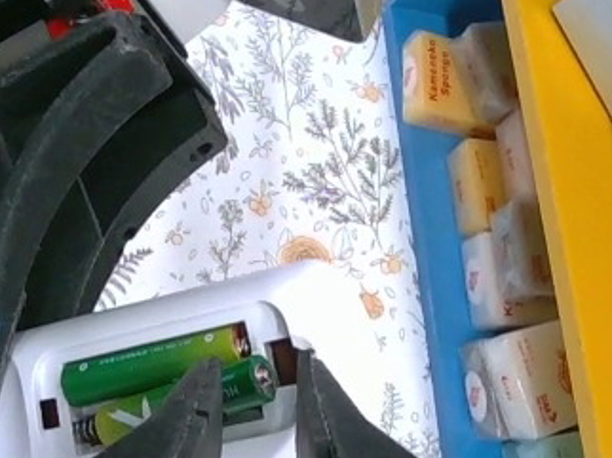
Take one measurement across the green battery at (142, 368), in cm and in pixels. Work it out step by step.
Physical size ≈ 4.5 cm
Edge pixels: (61, 388), (250, 343)
Apparent size = √((250 − 61)² + (388 − 343)²) = 194 px
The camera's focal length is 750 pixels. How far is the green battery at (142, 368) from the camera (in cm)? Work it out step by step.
Distance = focal length × physical size ÷ apparent size = 750 × 4.5 ÷ 194 = 17.4 cm
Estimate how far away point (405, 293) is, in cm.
54.5
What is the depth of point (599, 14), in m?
0.442
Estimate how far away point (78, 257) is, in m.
0.197
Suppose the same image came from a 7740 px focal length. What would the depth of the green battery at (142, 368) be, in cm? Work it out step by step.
Distance = focal length × physical size ÷ apparent size = 7740 × 4.5 ÷ 194 = 179.5 cm
